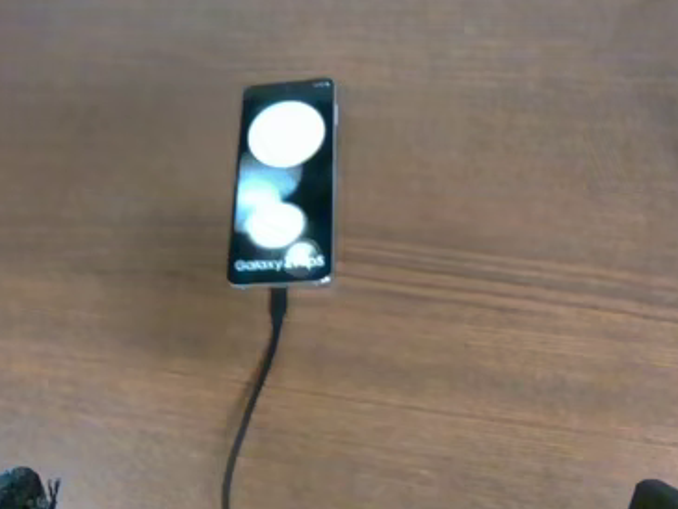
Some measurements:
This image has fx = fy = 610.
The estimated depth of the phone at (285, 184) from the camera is 42.3 centimetres.
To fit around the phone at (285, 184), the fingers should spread 7.1 centimetres.
